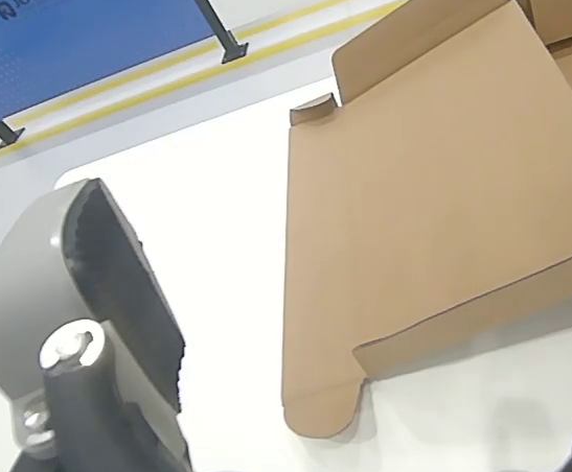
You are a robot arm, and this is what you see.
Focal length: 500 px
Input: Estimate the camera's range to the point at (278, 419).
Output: It's 367 millimetres away.
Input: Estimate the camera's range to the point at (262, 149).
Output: It's 557 millimetres away.
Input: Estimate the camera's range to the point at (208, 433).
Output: It's 387 millimetres away.
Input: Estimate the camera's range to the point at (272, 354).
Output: It's 400 millimetres away.
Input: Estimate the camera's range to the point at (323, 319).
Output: It's 383 millimetres away.
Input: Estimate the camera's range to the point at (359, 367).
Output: It's 343 millimetres away.
